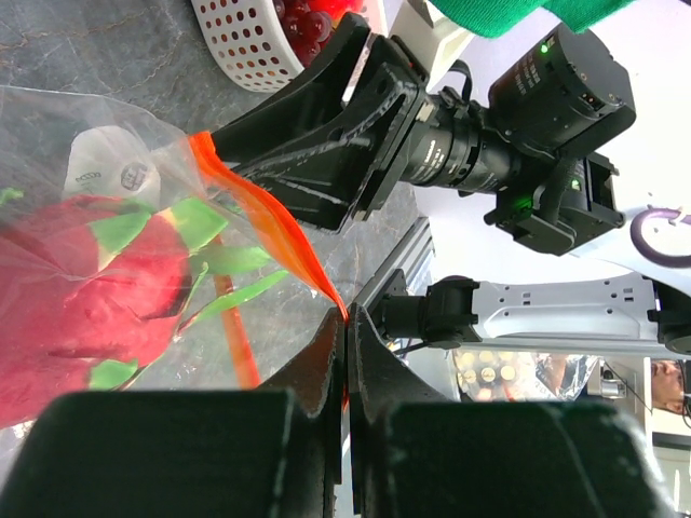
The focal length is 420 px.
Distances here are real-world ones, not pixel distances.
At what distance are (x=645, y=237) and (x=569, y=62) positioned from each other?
0.585 feet

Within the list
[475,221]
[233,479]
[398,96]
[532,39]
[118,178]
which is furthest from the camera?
[475,221]

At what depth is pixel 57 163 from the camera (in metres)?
0.26

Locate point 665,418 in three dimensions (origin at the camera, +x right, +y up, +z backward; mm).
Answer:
(829, -416, -1105)

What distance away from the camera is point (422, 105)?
0.21m

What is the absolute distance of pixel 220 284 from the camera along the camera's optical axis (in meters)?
0.35

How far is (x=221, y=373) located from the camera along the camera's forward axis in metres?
0.35

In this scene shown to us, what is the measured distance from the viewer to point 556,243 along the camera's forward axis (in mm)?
308

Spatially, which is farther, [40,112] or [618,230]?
[618,230]

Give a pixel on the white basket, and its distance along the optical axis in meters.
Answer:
[243,49], 0.325 meters

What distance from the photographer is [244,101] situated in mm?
392

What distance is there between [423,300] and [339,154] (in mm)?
398

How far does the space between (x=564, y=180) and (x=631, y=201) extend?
87 millimetres

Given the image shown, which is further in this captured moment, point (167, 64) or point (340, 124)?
point (167, 64)

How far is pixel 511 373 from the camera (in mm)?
906

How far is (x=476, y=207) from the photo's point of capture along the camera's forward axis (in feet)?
2.71

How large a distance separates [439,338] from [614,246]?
10.59 inches

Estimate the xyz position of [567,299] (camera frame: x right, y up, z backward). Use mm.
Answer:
(250, -45, -488)
